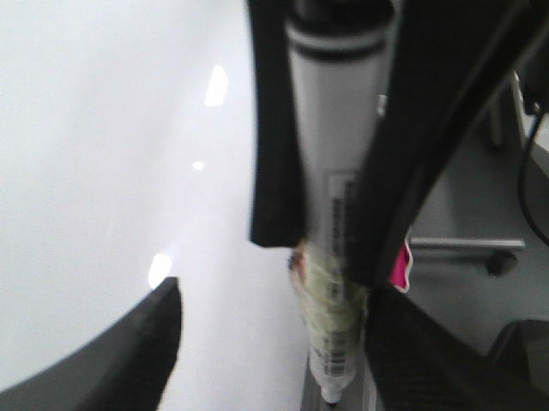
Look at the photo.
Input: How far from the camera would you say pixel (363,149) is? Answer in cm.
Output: 7.6 cm
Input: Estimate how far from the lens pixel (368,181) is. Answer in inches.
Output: 3.1 in
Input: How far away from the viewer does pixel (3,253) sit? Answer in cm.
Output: 21.8 cm
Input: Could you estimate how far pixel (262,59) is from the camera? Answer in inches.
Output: 2.8 in
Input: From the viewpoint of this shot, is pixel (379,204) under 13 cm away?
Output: Yes
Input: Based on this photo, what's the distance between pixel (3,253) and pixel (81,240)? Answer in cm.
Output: 3.6 cm
